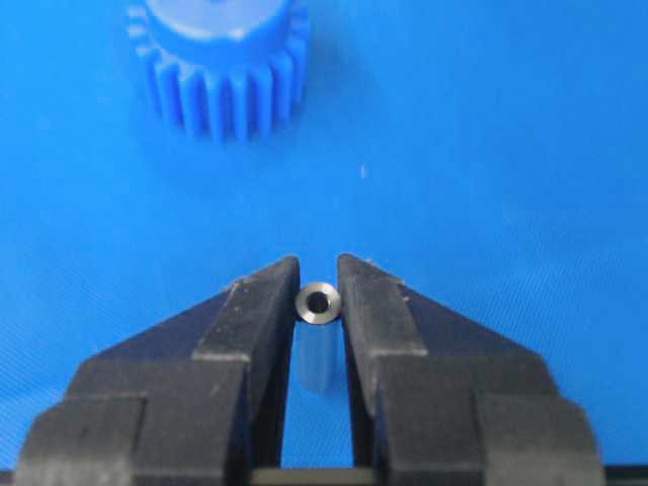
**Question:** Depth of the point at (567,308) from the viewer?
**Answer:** 0.219 metres

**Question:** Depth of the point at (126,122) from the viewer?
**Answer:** 0.244 metres

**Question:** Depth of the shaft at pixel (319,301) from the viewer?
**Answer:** 0.153 metres

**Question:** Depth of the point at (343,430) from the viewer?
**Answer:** 0.194 metres

